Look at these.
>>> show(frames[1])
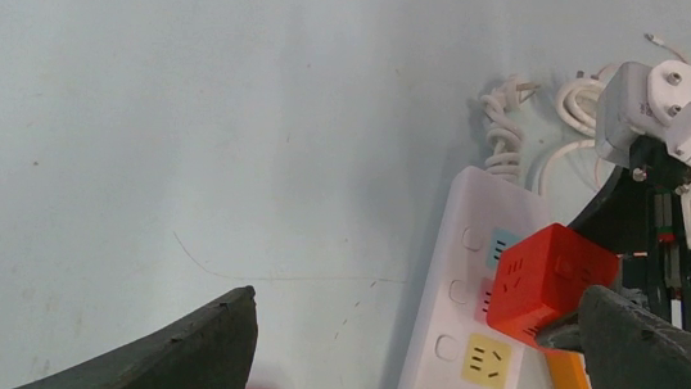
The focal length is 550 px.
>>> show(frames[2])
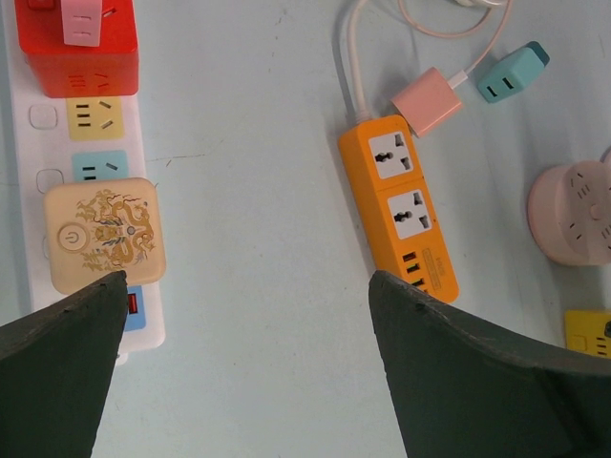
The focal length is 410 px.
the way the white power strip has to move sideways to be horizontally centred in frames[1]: left.
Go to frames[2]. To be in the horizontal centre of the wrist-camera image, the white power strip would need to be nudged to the right.
